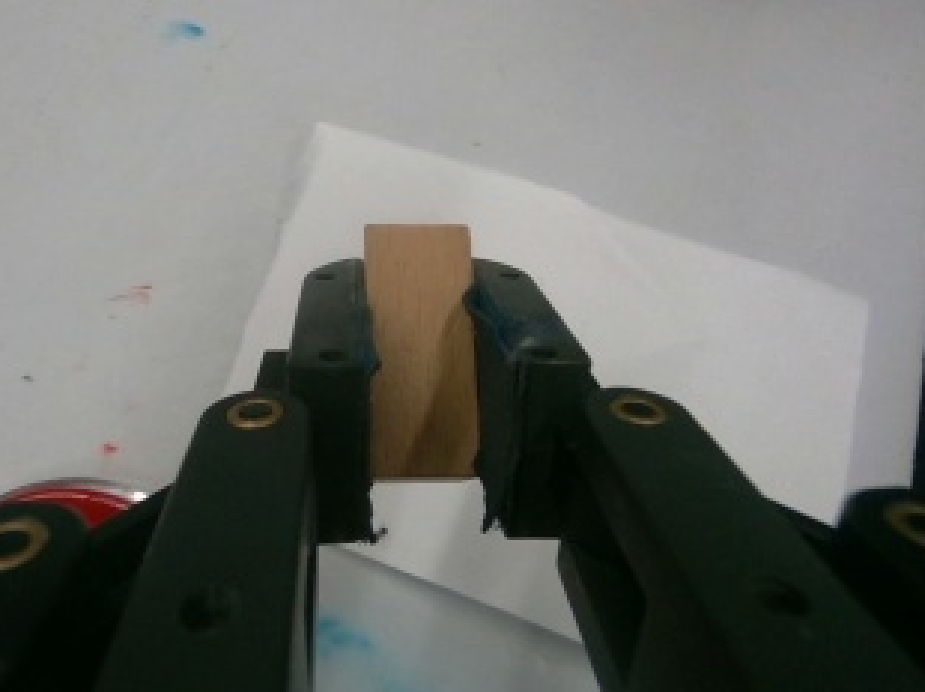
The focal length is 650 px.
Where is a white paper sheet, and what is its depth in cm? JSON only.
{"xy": [669, 344], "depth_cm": 16.3}
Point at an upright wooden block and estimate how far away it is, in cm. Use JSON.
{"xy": [422, 344], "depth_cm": 10.1}
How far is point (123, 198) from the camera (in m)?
0.190
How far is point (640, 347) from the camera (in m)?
0.163
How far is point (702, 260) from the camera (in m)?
0.171
